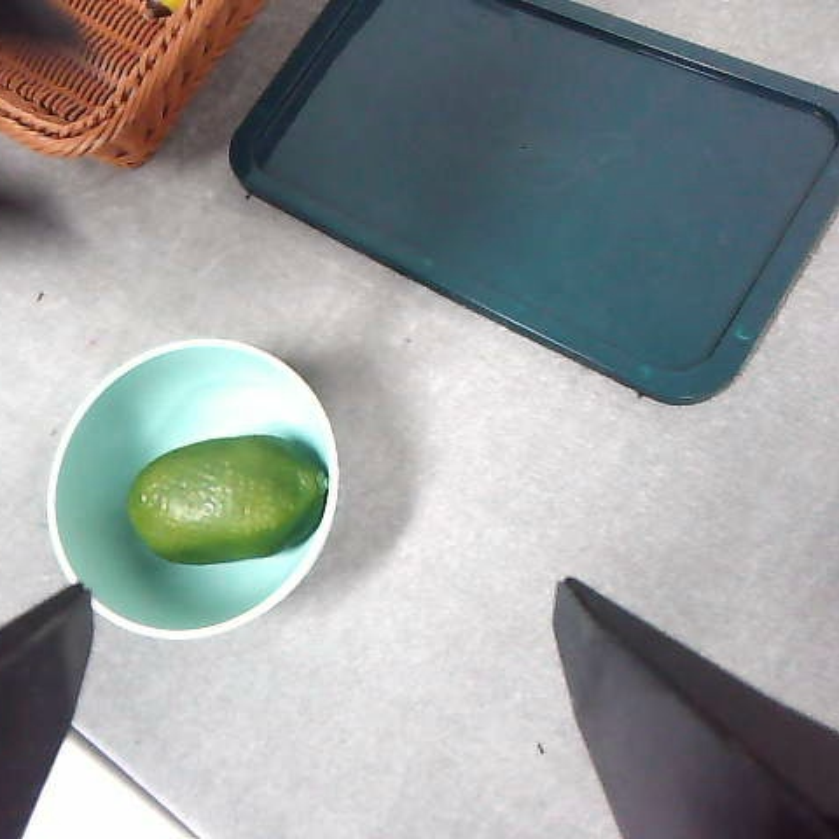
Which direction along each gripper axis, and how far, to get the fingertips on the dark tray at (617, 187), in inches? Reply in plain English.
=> 5.3 inches to the right, 1.5 inches up and 10.8 inches forward from the fingertips.
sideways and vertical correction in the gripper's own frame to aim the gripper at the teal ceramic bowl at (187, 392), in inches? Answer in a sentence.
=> To line the gripper up with the teal ceramic bowl at (187, 392) in its own frame, it should move 2.4 inches to the left and 1.8 inches down.
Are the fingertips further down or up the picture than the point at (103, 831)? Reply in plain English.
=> In the picture, the fingertips appear further up.
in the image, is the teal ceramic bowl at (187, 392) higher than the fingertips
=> Yes.
